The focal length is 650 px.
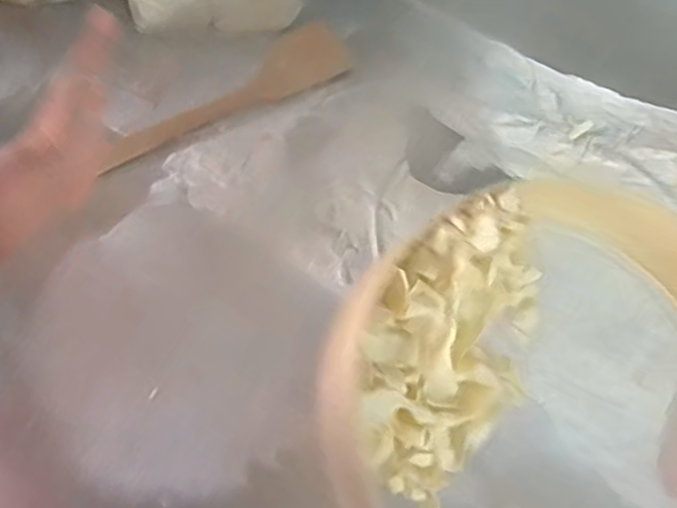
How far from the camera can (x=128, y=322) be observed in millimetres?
582

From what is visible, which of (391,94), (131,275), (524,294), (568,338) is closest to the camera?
(524,294)

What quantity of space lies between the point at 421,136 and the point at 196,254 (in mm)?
278

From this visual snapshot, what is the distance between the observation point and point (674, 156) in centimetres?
73.1

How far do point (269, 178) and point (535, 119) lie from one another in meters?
0.307

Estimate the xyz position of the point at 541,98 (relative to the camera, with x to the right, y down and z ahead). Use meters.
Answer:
(0.218, -0.175, 0.785)

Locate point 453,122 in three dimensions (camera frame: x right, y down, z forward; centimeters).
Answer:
(11.9, -14.4, 74.9)

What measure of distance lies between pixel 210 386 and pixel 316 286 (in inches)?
5.60

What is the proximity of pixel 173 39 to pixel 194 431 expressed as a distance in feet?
1.462

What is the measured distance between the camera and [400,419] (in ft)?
1.417

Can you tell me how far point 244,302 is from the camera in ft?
2.026

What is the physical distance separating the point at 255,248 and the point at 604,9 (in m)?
0.434

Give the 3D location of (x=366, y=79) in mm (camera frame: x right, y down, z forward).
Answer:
(27, -194, 744)

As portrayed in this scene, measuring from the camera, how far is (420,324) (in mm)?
432

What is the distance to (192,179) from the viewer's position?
0.655m

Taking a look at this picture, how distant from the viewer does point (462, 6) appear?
786 millimetres

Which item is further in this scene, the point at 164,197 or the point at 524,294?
the point at 164,197

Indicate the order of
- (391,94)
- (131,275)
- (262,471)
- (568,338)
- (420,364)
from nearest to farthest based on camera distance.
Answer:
(420,364) < (262,471) < (131,275) < (568,338) < (391,94)

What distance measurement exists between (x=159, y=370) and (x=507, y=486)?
0.324 metres

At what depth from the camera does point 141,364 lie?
22.22 inches

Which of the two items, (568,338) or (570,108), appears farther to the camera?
(570,108)

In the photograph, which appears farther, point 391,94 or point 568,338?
point 391,94

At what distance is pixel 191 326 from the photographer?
0.595m
